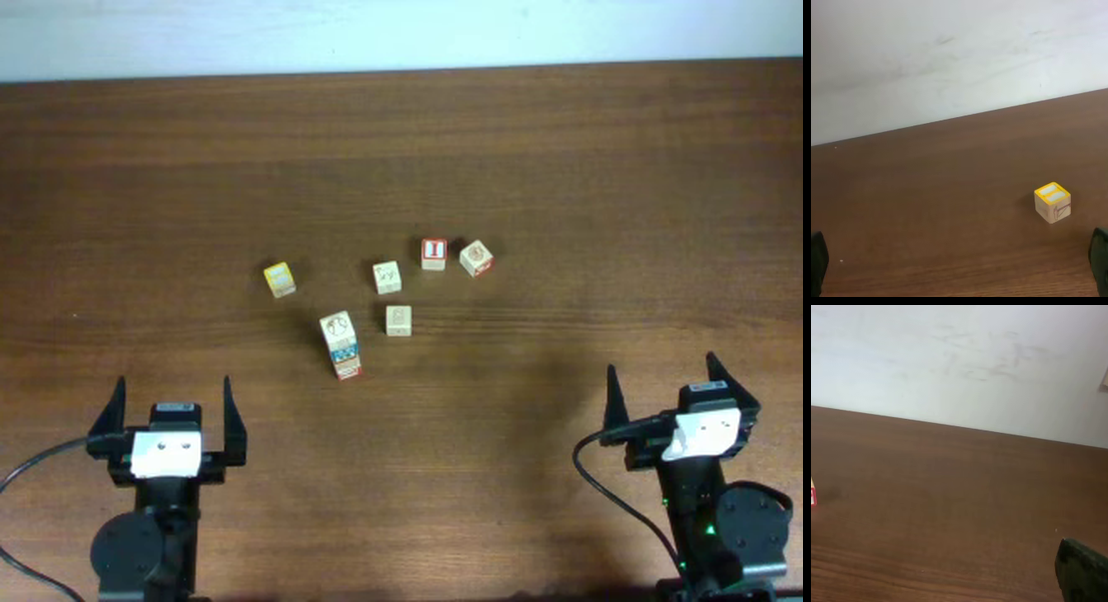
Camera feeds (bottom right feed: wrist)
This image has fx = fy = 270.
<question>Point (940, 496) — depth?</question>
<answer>39.6 cm</answer>
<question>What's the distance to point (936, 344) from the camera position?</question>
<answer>54.8 cm</answer>
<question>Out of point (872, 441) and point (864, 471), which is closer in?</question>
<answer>Point (864, 471)</answer>
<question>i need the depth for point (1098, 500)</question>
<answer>47.1 cm</answer>
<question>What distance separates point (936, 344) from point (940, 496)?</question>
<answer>32.7 cm</answer>
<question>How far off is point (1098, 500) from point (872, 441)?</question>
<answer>40.8 cm</answer>
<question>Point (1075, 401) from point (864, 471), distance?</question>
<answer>47.6 cm</answer>
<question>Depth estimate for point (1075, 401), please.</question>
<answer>62.1 cm</answer>
